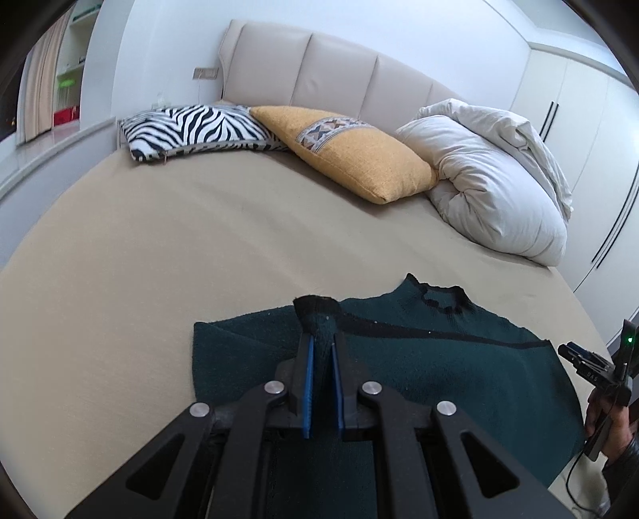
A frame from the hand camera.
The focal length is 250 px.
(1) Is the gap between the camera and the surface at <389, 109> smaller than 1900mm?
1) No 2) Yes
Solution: 2
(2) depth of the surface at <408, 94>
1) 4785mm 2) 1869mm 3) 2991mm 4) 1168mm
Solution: 4
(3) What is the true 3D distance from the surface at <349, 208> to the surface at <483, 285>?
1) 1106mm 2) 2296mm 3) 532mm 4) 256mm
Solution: 4
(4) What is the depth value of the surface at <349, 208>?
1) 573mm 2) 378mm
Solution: 2
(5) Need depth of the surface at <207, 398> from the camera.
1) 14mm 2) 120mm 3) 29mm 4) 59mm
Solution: 2
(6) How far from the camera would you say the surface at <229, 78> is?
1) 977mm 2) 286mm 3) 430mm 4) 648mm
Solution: 1
